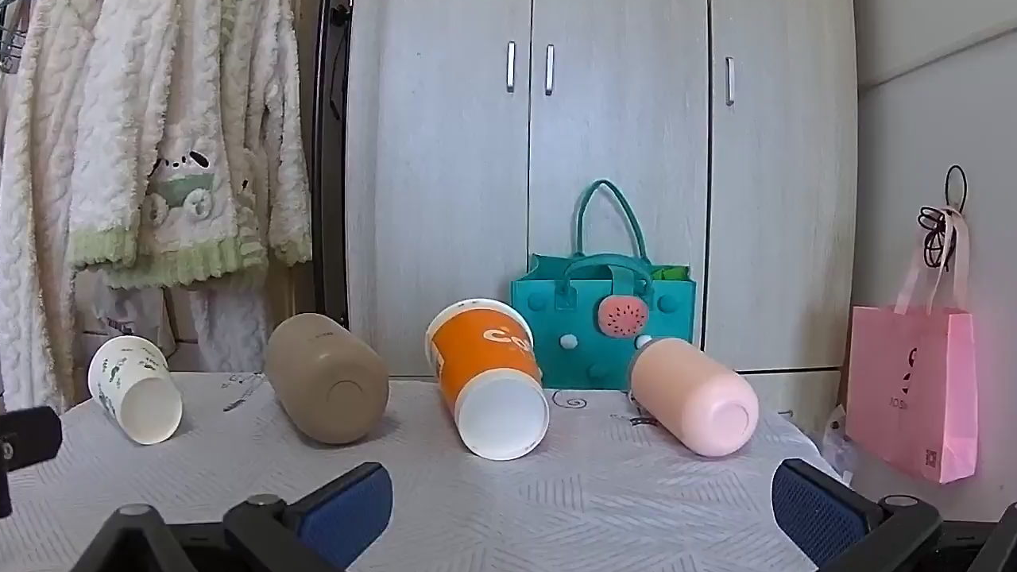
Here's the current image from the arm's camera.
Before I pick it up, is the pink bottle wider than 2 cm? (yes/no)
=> Yes
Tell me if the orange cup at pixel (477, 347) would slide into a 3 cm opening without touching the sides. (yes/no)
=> No
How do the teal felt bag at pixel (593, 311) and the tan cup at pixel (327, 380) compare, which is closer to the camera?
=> The tan cup
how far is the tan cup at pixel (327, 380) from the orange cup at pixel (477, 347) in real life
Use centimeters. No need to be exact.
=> Around 11 cm
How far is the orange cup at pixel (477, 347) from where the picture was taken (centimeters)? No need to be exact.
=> Around 40 cm
